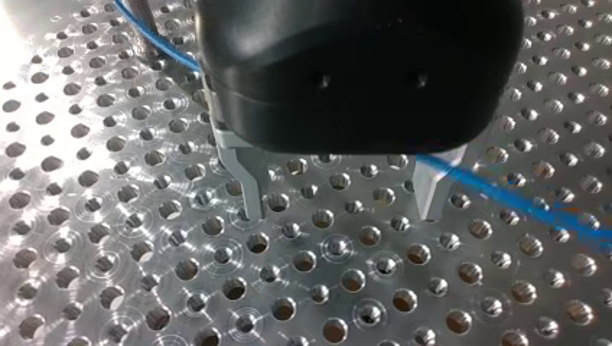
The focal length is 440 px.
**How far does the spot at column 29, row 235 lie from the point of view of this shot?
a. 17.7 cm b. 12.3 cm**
a.

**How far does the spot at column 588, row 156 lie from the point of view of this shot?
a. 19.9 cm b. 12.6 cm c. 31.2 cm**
a.

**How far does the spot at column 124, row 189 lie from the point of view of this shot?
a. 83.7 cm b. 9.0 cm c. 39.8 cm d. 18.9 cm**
d.

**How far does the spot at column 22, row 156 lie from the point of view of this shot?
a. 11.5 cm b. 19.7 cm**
b.

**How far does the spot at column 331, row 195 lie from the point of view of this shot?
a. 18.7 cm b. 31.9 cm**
a.

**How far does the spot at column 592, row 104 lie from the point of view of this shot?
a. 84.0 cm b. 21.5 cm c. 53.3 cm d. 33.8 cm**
b.

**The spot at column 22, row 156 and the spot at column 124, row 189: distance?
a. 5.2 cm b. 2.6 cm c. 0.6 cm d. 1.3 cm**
a.

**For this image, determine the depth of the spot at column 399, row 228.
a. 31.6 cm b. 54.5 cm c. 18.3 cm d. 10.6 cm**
c.

